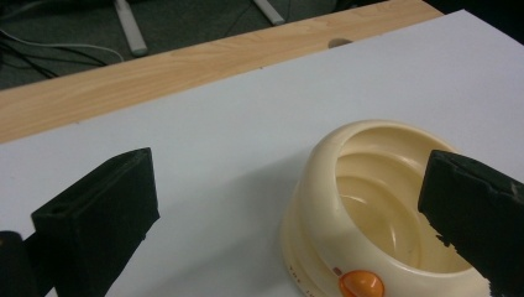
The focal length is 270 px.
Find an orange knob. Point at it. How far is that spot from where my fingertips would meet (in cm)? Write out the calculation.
Where the fingertips would meet: pixel (285, 166), depth ≈ 11.4 cm
Orange knob: pixel (361, 284), depth ≈ 11.1 cm
Ahead = object depth − fingertip depth = 11.1 − 11.4 = -0.3 cm
Right of the fingertips ≈ 3.2 cm
Down from the fingertips ≈ 4.8 cm
Straight-line distance = √(ahead² + right² + down²) = √((-0.3)² + 3.2² + 4.8²) = 5.8 cm
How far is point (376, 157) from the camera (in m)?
0.175
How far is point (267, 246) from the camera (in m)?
0.204
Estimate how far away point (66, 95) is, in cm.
29.3
